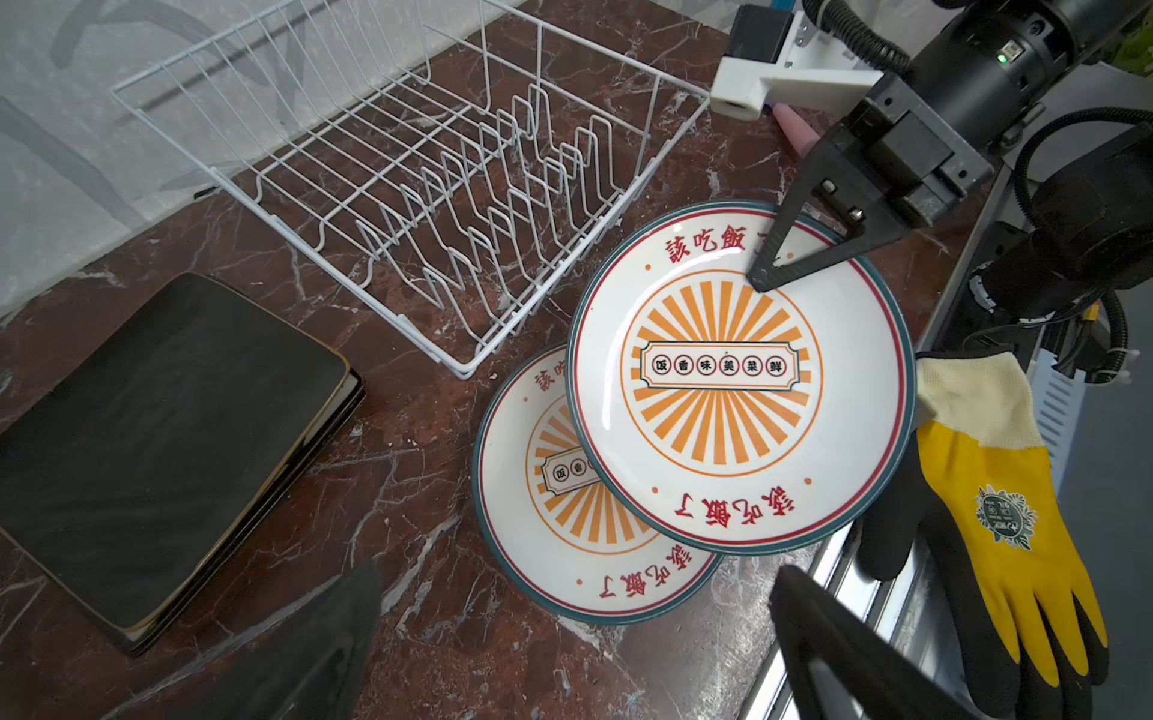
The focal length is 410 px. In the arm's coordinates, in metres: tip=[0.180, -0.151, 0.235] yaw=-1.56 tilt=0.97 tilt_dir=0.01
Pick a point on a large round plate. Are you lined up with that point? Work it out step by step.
Large round plate: at (742, 396)
Going straight down, the gripper lands at: (573, 597)
Offset right in the image ≈ 0.109 m
Offset up in the image ≈ 0.103 m
Image right, in the arm's axes = (cos(yaw), sin(yaw)) = (cos(-1.56), sin(-1.56)) = (0.011, -1.000)
Image up, in the arm's axes = (-sin(yaw), cos(yaw)) = (1.000, 0.011)
Move = offset right × image right + offset up × image up = 0.109 × (0.011, -1.000) + 0.103 × (1.000, 0.011) = (0.104, -0.108) m
New position = tip + move = (0.180, -0.151) + (0.104, -0.108) = (0.284, -0.259) m
Distance to move = √(0.104² + (-0.108)²) = 0.150 m
Lined up (within 0.02 m)? 0.150 ≥ 0.02, so no
